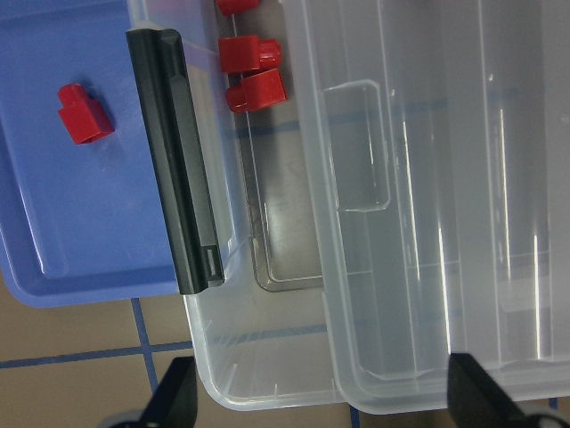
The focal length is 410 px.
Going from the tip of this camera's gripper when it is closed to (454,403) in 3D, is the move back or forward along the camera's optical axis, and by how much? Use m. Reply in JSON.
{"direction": "back", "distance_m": 0.020}

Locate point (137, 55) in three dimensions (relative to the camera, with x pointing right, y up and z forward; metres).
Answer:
(-0.094, 0.101, 0.260)

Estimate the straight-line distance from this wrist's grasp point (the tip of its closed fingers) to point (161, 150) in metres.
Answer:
0.18

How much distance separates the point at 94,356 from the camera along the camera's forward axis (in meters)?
0.51

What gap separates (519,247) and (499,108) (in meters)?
0.15

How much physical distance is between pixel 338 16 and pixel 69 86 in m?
0.28

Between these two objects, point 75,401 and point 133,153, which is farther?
point 75,401

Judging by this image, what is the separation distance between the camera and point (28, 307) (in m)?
0.50

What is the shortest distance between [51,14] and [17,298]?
1.007 ft

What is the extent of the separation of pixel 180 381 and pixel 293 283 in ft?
1.16

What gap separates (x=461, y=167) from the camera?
0.44 meters

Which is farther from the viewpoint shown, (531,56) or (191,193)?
(531,56)

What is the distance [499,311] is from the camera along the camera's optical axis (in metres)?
0.47

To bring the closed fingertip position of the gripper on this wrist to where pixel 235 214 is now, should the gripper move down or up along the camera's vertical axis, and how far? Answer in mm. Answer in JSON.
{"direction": "up", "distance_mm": 59}

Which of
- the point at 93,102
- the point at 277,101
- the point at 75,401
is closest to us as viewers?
the point at 277,101

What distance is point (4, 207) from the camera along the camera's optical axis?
44.9 cm

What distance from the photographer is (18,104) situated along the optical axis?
1.462 feet

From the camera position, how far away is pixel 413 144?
1.444ft

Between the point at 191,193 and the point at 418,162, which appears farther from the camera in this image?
the point at 418,162

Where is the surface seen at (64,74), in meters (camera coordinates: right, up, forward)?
(-0.237, 0.150, 0.438)

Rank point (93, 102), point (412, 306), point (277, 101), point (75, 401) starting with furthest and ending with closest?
point (75, 401), point (412, 306), point (93, 102), point (277, 101)

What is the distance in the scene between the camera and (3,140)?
0.45 metres

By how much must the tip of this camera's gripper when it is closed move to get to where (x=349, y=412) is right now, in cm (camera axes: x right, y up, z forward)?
(6.4, -18.5, 35.0)

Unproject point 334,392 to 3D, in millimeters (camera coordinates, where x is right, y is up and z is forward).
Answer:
(37, -141, 329)

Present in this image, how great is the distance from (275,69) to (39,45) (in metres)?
0.26

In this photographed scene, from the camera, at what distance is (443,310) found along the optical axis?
0.48 metres

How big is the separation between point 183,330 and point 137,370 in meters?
0.08
